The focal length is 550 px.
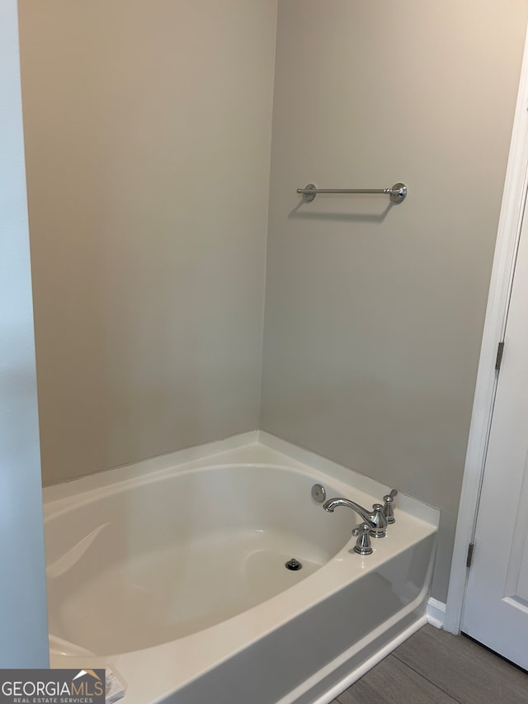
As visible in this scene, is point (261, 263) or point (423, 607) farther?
point (261, 263)

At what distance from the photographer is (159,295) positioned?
7.00ft

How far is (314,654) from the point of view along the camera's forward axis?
163 centimetres

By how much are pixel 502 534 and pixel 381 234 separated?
112cm

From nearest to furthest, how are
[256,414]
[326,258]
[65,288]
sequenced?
[65,288], [326,258], [256,414]

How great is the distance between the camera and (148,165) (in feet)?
6.59

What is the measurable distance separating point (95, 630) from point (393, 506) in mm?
1106

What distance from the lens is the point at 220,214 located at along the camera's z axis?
227 centimetres

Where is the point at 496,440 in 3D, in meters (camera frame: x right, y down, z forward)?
(0.76, 0.29, 1.80)

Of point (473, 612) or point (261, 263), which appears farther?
point (261, 263)

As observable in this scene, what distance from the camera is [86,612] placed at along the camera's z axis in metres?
1.88

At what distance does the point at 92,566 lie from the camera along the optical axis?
6.63 ft

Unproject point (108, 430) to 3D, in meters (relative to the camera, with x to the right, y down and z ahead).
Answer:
(-0.60, 0.30, 2.11)

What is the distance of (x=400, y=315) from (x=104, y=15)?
142 cm

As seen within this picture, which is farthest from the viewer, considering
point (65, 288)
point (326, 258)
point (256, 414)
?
point (256, 414)

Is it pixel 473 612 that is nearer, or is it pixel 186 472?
pixel 473 612

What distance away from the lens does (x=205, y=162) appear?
217 centimetres

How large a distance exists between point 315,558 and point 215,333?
1.02 m

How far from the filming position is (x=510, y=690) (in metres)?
1.73

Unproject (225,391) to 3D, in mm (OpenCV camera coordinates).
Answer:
(-173, 178, 2477)

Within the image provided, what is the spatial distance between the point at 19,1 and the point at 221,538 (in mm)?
2058

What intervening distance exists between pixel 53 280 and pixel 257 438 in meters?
1.25

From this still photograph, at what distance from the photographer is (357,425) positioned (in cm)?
221
